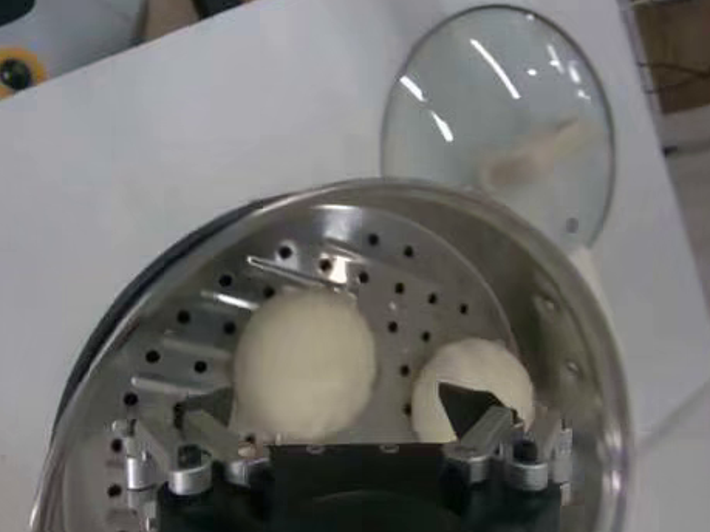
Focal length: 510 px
The segment joining the point at (696, 234) and the cover at pixel (498, 101) has a length of 30in.
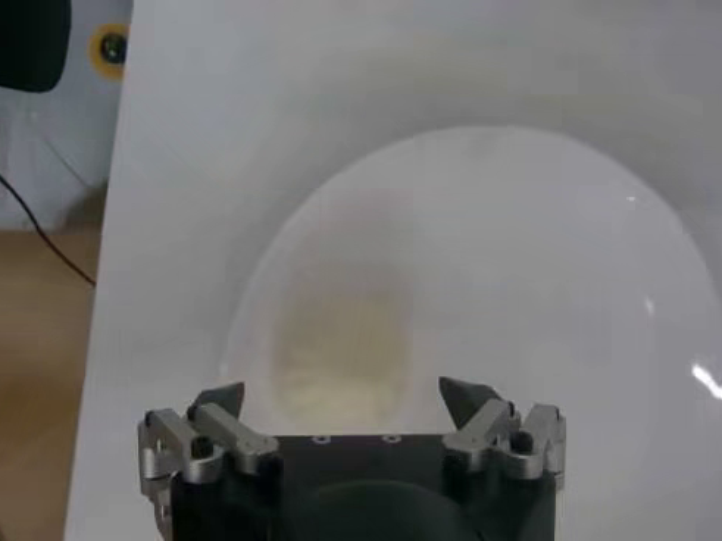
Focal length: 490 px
The segment joining the point at (681, 247) and the baozi at pixel (341, 350) has a length of 8in.
